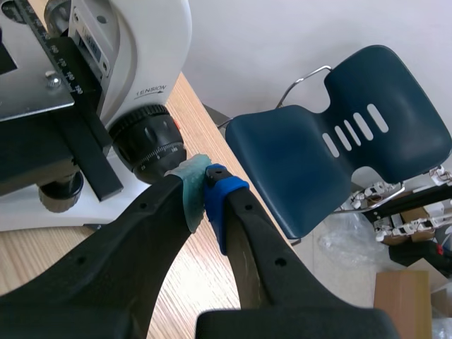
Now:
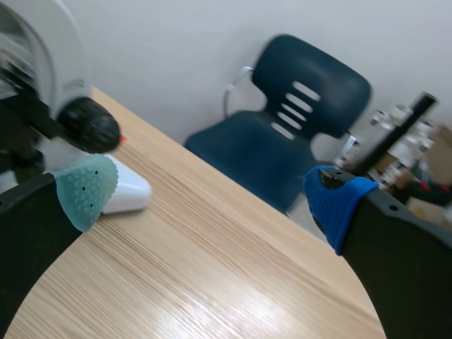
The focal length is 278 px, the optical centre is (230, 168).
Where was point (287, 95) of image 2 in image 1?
[355, 114]
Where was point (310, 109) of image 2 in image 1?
[370, 137]
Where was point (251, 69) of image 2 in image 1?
[329, 68]
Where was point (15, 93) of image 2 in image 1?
[70, 102]
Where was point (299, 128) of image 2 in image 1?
[349, 149]
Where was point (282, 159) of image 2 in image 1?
[319, 177]
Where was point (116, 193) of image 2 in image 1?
hidden
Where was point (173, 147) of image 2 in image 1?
[226, 156]
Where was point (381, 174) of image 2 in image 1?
[404, 222]
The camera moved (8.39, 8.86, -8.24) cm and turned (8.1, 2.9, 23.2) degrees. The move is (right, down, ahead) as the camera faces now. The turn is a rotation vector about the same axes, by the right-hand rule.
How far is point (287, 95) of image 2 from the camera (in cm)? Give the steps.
In image 1: (355, 114)
Lens distortion: small
Corrected for the turn = (355, 114) rotated by (-8.1, -2.9, -23.2) degrees = (314, 114)
Shift in x = 314 − 287 = 27 px
Pixels from centre = 314 − 230 = 84 px
Depth = (focal length × move right − pixels from centre × move ahead) ÷ shift = (278 × 8.39 − 84 × (-8.24)) ÷ 27 = (2332.42 − (-692.16)) ÷ 27 = 3024.58 ÷ 27 = 112.0 cm
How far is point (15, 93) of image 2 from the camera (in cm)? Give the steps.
In image 1: (70, 102)
Lens distortion: small
Corrected for the turn = (70, 102) rotated by (-8.1, -2.9, -23.2) degrees = (47, 212)
Shift in y = 212 − 93 = 119 px
Pixels from centre = 212 − 168 = 44 px
Depth = (focal length × move down − pixels from centre × move ahead) ÷ shift = (278 × 8.86 − 44 × (-8.24)) ÷ 119 = (2463.08 − (-362.56)) ÷ 119 = 2825.64 ÷ 119 = 23.7 cm
